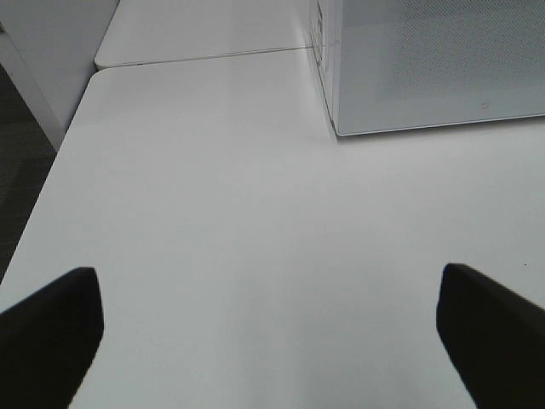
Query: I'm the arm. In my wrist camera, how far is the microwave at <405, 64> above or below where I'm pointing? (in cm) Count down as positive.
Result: -3.4
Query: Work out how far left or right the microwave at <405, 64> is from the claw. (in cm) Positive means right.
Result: 14.9
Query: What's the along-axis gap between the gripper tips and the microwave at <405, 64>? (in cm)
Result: 36.3
